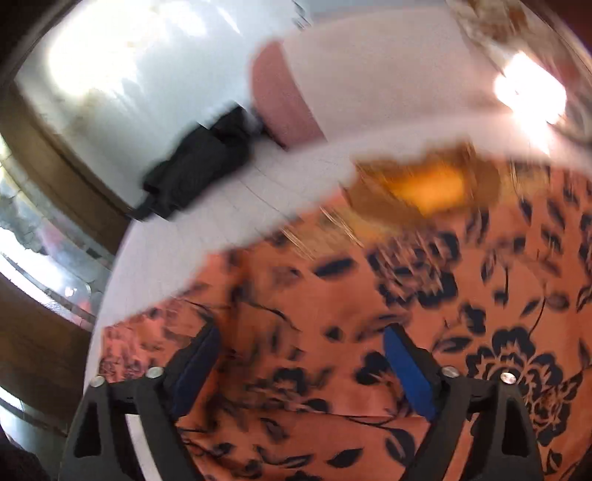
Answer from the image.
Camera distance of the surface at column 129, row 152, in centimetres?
70.7
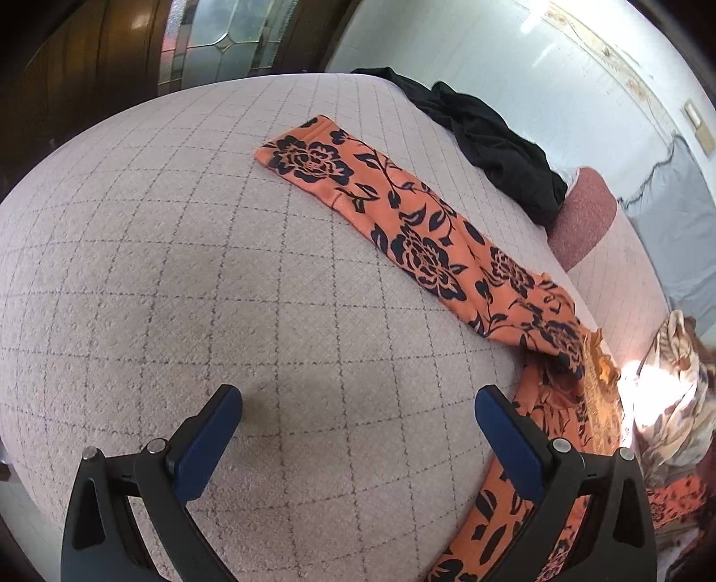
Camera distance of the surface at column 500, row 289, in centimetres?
24.2
